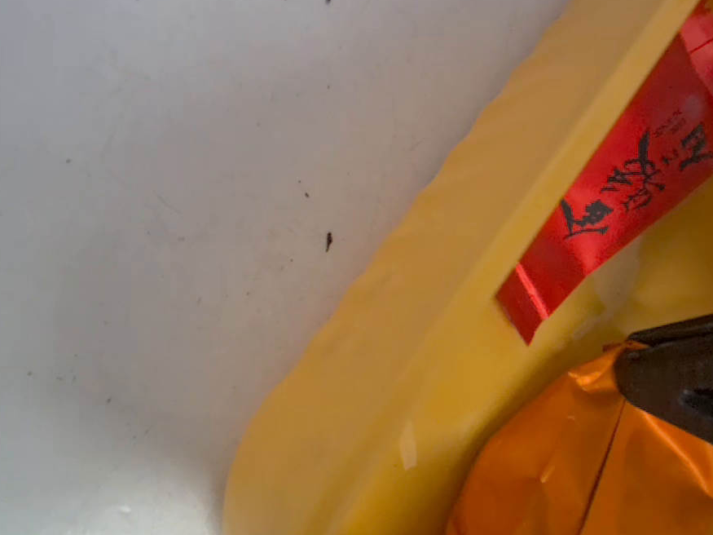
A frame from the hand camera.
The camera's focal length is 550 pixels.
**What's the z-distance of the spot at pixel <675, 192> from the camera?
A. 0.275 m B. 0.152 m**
B. 0.152 m

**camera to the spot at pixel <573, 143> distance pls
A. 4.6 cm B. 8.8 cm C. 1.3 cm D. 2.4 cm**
B. 8.8 cm

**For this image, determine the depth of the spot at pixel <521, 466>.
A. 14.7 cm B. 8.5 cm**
A. 14.7 cm

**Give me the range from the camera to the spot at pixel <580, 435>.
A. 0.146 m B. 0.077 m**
A. 0.146 m

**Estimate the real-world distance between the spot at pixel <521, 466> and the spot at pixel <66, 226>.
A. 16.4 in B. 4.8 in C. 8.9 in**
B. 4.8 in

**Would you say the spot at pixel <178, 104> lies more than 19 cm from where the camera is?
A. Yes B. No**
B. No

